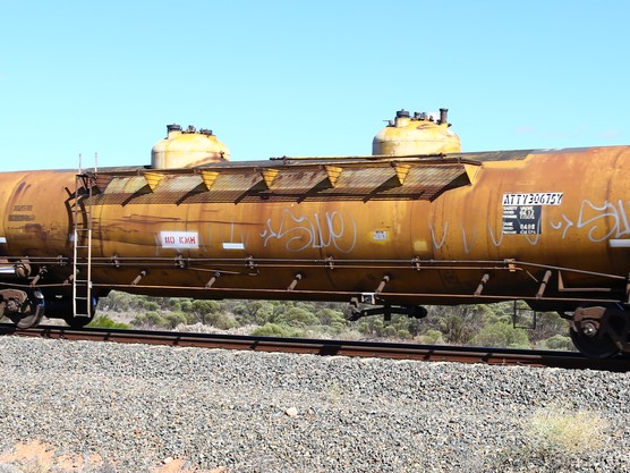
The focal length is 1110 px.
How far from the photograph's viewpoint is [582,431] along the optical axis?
10475mm

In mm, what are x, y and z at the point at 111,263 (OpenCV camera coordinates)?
(-3727, 506, 20808)

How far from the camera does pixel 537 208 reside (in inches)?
626

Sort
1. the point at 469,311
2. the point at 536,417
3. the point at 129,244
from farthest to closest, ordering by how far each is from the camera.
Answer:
the point at 469,311
the point at 129,244
the point at 536,417

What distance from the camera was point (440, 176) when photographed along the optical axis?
55.6 feet

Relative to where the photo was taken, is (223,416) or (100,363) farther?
(100,363)

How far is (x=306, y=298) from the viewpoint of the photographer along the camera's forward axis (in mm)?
18739

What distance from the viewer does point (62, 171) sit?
2217cm

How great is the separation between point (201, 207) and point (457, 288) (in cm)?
493

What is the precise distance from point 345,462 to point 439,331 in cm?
1513

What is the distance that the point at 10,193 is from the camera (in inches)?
894

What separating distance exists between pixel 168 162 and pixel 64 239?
2697 mm

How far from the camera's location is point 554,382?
41.9 feet

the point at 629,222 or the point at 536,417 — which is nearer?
the point at 536,417

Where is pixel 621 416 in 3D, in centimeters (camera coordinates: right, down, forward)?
(323, 190, 1154)

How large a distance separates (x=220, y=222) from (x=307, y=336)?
6.25 meters

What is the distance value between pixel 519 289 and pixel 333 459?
6315mm

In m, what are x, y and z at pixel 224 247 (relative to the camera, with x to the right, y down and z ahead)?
(-1.51, 0.20, 19.00)

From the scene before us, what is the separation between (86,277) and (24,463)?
9.61 metres

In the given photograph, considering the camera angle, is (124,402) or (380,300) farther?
(380,300)

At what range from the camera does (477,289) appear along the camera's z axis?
16.7 meters

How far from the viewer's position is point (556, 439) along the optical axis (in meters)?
10.3

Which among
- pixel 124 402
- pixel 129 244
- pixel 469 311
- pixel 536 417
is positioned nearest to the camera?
pixel 536 417
